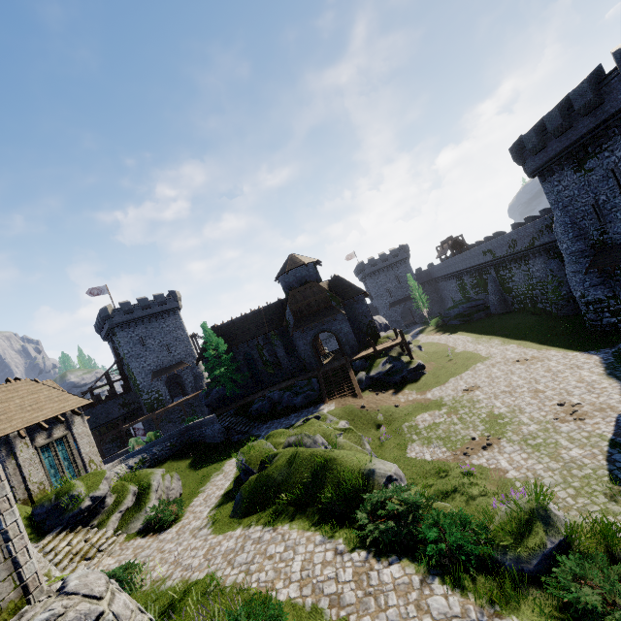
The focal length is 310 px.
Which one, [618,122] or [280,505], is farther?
[618,122]

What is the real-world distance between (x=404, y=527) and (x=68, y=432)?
23.1m

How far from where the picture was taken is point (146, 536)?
14734 mm

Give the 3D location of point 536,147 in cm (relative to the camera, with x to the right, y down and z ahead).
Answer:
(1774, -1278, 2442)

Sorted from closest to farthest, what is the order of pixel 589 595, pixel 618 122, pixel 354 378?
pixel 589 595, pixel 618 122, pixel 354 378

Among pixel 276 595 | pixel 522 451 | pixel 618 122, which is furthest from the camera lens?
pixel 618 122

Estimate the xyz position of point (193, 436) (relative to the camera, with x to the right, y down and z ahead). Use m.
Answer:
(-10.78, 11.59, 28.64)

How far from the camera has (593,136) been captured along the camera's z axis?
2056cm

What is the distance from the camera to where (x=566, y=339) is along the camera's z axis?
85.6 feet

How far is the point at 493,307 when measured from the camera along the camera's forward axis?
4578 cm

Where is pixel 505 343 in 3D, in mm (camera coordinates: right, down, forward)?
(19306, 3226, 30812)

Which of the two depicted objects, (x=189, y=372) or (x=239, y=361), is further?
(x=189, y=372)

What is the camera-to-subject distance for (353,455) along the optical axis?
43.2 feet

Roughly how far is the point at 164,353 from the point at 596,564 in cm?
5212

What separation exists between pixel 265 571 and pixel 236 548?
2.06m

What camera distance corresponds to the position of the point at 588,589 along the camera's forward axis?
6.09m

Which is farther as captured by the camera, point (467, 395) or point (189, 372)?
point (189, 372)

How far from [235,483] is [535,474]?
14.1 m

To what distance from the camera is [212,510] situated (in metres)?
15.0

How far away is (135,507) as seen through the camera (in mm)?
16328

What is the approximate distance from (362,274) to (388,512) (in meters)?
61.2

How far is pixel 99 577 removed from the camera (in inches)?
181

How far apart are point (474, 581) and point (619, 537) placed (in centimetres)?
370
